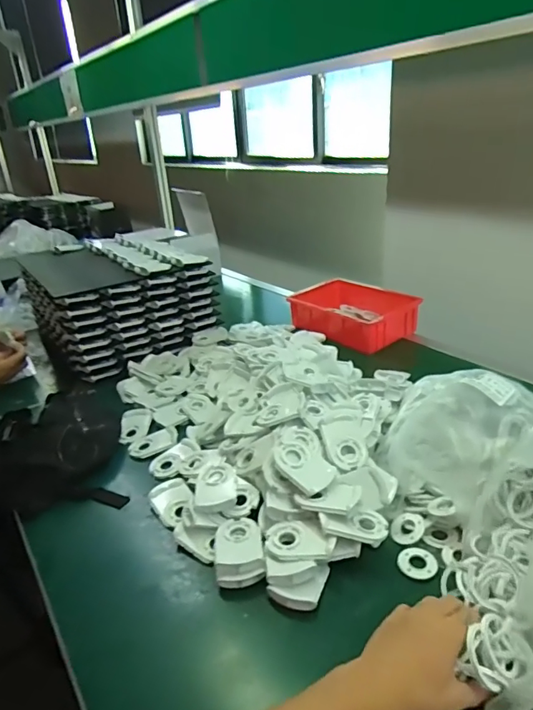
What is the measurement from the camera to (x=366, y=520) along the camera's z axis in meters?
0.606

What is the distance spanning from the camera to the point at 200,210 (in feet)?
5.843

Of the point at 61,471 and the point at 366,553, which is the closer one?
the point at 366,553

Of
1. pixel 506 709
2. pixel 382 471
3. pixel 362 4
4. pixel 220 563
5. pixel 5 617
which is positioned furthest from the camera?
pixel 362 4

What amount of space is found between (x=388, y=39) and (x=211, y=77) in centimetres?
63.8

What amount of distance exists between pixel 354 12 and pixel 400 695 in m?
1.913

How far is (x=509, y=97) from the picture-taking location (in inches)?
40.45

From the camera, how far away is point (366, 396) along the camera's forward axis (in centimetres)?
82.5

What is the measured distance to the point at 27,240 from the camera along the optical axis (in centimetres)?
235.7

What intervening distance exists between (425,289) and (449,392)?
574 mm

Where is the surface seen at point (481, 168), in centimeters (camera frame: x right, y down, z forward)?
(49.1, -42.5, 109.4)

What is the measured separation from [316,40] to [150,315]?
4.132 ft

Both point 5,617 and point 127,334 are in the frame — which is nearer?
point 127,334

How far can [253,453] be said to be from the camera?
2.349 feet

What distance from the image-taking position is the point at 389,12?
1630mm

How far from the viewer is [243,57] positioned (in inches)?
66.95

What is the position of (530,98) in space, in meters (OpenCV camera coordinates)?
(0.564, -0.549, 1.023)

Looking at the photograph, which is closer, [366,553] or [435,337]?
[366,553]

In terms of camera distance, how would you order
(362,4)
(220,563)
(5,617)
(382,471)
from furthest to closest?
(362,4)
(5,617)
(382,471)
(220,563)

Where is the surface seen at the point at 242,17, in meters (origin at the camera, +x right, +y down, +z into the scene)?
(-0.081, -1.140, 1.615)

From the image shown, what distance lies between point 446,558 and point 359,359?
65.4 cm

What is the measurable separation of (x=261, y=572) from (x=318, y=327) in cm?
79.4

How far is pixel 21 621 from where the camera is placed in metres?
1.421
